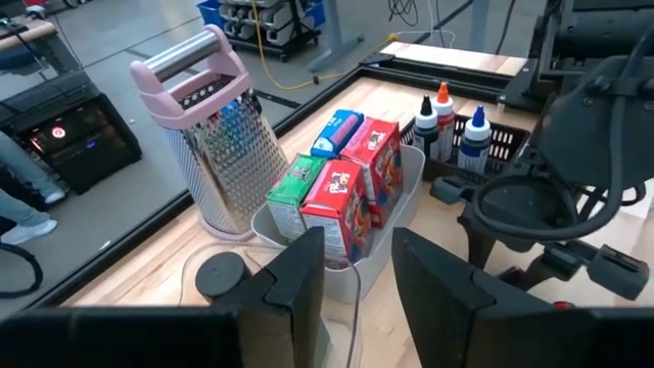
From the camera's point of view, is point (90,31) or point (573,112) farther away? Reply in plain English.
As for point (573,112) and point (90,31), the farther away is point (90,31).
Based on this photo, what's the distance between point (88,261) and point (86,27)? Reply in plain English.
The segment joining point (88,261) and point (86,27) has a length of 187.9 inches.
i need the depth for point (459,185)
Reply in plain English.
The distance between the lens and point (459,185) is 13.4 inches.
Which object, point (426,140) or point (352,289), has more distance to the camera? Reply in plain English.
Of the two, point (426,140) and point (352,289), the farther is point (426,140).
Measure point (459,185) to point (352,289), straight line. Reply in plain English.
The direct distance between point (459,185) and point (352,289) works out to 6.1 inches.
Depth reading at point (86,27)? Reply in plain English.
From the viewpoint of this photo, point (86,27) is 154.4 inches away.
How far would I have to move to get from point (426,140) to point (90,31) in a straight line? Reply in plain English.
The real-world distance between point (426,140) and point (90,31) is approximately 189.9 inches.
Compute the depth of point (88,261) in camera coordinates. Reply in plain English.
In camera coordinates, point (88,261) has a depth of 17.8 inches.
